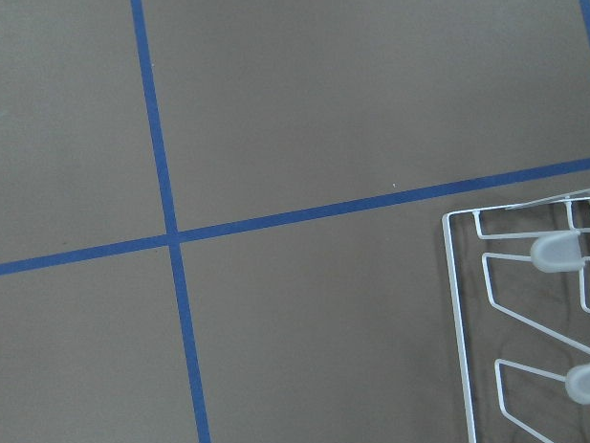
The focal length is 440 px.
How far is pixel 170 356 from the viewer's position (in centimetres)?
39.2

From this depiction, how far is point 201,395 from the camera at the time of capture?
1.276 ft

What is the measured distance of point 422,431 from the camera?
1.245 ft

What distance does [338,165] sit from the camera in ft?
1.304

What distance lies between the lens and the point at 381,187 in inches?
15.54

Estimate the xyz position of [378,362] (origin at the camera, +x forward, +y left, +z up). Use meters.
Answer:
(0.385, -0.072, -0.122)

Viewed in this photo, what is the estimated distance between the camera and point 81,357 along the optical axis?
0.394m

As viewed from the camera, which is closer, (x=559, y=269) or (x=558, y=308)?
(x=559, y=269)

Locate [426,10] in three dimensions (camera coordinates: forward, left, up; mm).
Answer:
(404, -120, 193)

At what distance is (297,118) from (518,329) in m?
0.267

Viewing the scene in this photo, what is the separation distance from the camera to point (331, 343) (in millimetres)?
387

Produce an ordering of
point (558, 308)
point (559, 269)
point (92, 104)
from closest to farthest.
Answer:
point (559, 269), point (558, 308), point (92, 104)

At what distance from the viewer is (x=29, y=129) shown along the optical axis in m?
0.410

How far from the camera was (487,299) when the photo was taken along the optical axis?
38.5 cm

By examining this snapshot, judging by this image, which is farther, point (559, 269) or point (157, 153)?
point (157, 153)

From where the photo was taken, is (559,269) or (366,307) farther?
(366,307)

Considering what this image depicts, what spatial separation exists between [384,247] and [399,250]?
1.3cm

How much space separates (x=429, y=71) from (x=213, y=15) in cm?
20.5

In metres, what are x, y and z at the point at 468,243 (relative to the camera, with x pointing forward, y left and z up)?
(0.388, -0.151, -0.019)

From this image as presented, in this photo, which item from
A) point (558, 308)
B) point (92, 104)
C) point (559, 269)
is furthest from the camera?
point (92, 104)

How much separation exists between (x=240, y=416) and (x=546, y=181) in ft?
1.109

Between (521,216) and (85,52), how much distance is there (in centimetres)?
42.3

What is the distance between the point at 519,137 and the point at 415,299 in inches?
6.74
